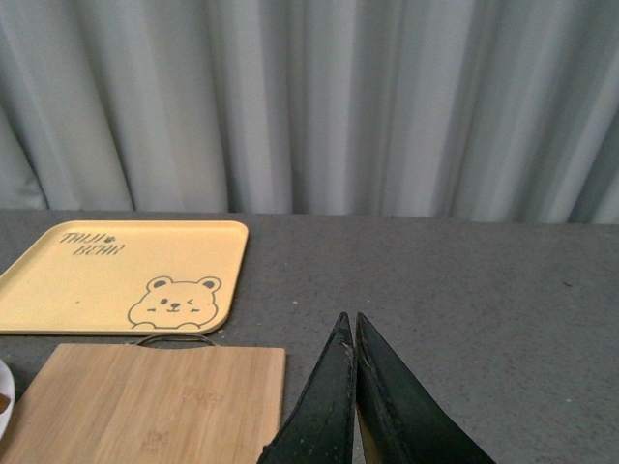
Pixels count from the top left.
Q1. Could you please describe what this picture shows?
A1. A dark gripper reaches over a dark grey surface holding a yellow board with a bear drawing, a wooden board and part of a white round item at the left edge, with a grey curtain behind.

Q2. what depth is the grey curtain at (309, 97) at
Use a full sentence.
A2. The camera's distance to the grey curtain at (309, 97) comes out to 58.5 cm.

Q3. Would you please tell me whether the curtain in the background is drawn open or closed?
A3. Drawn closed

